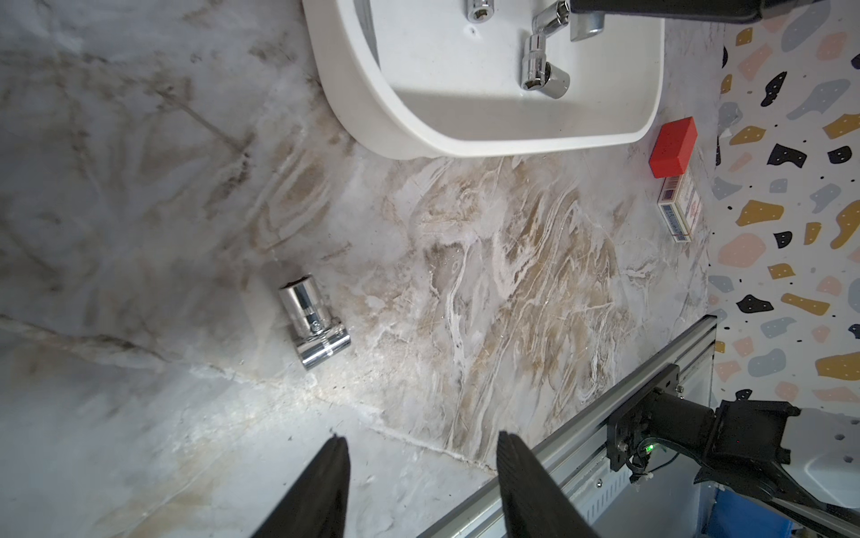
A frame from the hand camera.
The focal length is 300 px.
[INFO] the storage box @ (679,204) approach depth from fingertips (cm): 31
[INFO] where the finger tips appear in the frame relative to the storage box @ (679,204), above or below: below
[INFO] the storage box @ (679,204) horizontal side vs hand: right
